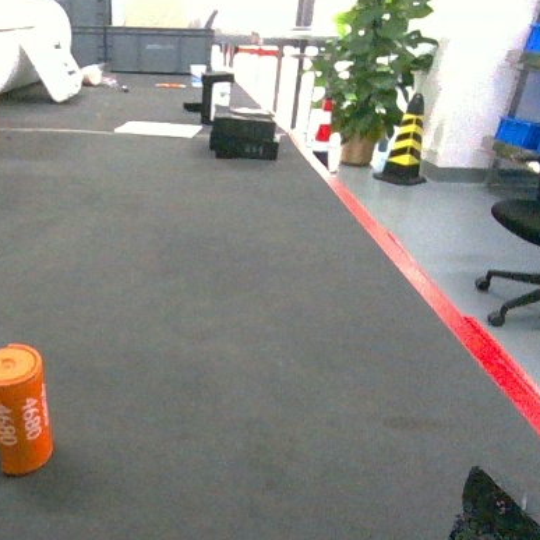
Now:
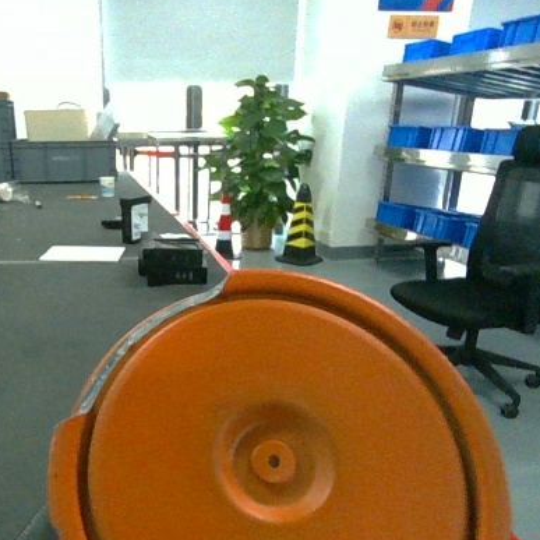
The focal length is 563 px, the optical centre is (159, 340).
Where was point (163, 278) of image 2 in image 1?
[233, 151]
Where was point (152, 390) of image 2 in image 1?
moved
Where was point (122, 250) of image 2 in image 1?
[198, 128]
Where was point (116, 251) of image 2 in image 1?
[192, 129]
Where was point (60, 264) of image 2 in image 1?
[134, 136]
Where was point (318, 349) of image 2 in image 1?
out of view
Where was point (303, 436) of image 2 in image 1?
out of view
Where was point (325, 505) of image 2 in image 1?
out of view
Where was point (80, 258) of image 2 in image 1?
[155, 132]
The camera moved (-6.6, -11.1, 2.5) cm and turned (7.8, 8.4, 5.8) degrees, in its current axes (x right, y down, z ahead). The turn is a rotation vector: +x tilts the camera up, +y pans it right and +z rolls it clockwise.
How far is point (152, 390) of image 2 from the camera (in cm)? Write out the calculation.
Match in image 1: it moved, so can't triangulate
Depth by eye ~ 6.8 cm
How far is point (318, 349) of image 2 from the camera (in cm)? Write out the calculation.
Match in image 1: out of view, so can't triangulate
Depth by eye ~ 6.7 cm
